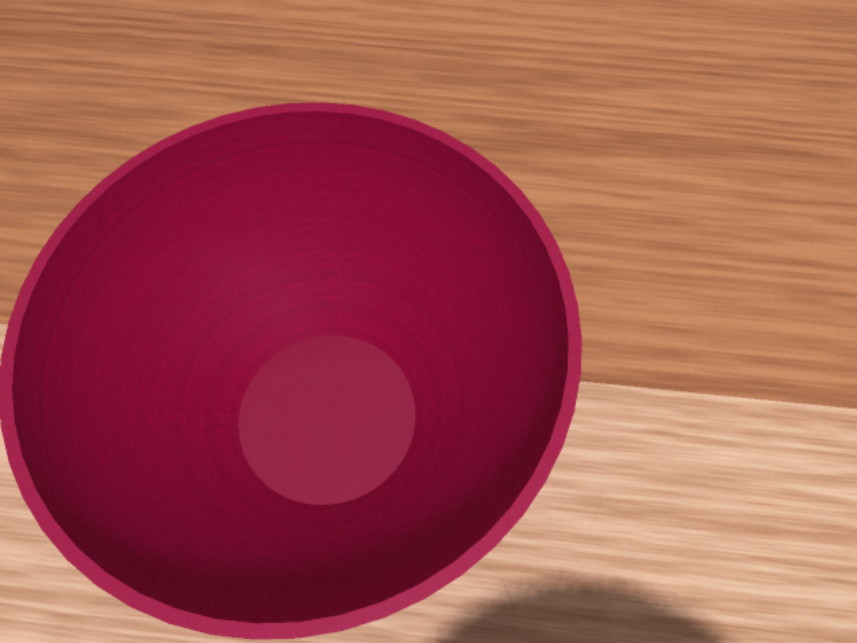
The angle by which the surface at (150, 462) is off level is 53 degrees.
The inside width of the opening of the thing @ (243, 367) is 20 cm.
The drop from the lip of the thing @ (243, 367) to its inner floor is 10 cm.
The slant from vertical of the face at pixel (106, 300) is 26 degrees.
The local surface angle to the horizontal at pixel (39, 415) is 75 degrees.
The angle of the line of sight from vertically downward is 25 degrees.
